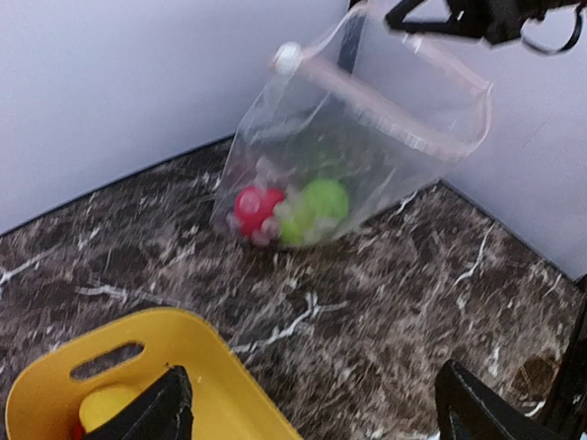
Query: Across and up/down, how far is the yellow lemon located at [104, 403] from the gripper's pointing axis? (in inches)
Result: 7.1 in to the left, 6.4 in down
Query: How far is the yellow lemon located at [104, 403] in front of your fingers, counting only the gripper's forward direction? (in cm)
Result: 7.1 cm
